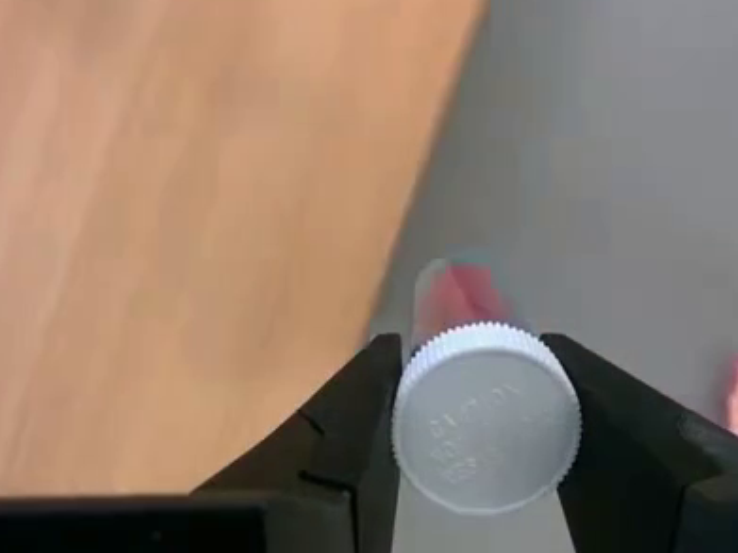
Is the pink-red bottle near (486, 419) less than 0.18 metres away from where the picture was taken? yes
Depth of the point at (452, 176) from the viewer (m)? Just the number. 0.223
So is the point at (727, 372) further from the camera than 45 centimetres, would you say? no
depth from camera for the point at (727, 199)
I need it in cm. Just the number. 22.1
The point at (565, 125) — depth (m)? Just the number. 0.220
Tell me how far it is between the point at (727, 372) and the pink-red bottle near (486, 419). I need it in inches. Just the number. 7.6
